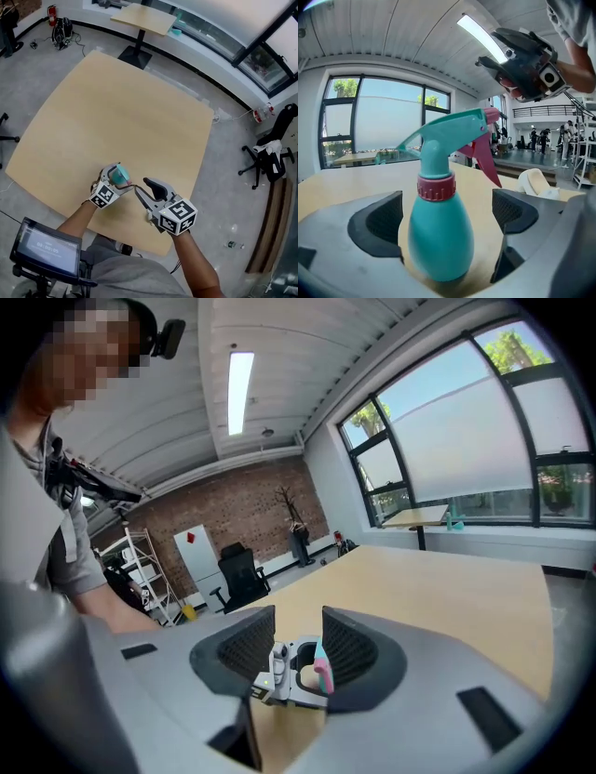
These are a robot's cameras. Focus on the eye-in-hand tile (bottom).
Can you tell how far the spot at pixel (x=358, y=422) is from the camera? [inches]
around 77.8 inches

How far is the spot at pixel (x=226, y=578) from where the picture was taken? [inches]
around 67.7 inches

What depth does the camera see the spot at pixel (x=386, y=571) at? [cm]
around 58.6 centimetres

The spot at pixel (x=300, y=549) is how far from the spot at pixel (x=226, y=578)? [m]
around 1.606 metres

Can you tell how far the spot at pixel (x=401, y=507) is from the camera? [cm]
around 202.3 centimetres

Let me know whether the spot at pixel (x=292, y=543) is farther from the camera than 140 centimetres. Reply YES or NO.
YES

